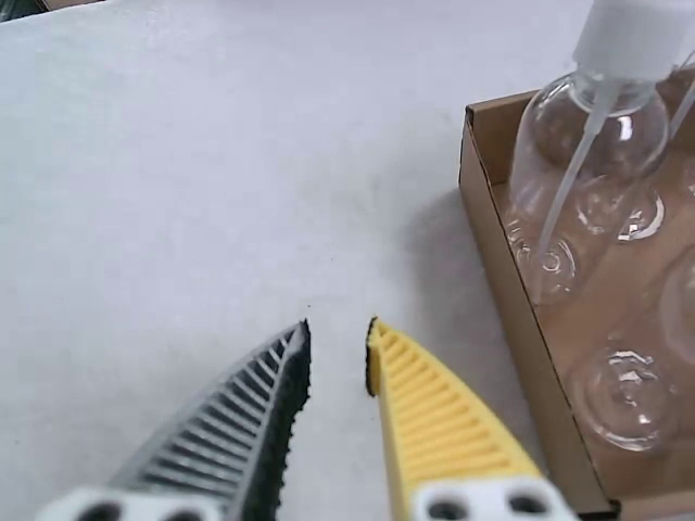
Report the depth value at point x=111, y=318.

The depth is 9.3 inches.

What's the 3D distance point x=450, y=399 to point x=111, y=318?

Just about 7.5 inches.

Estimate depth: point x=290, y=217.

Depth: 10.0 inches.

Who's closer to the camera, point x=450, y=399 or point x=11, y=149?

point x=450, y=399

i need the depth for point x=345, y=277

Close to 9.1 inches.

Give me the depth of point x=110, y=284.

The camera is 9.7 inches from point x=110, y=284.

